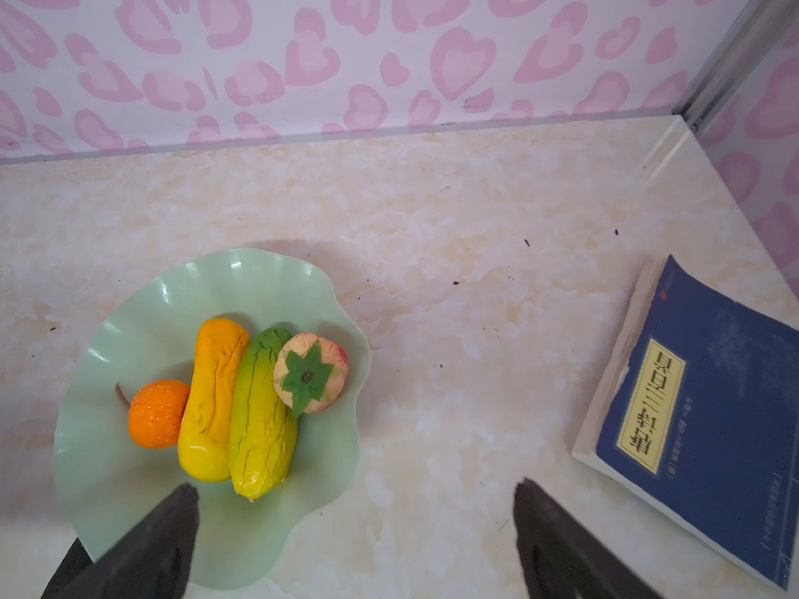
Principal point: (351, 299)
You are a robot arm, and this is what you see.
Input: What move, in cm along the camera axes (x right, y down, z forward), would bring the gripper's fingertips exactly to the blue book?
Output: [24.9, 2.9, 15.3]
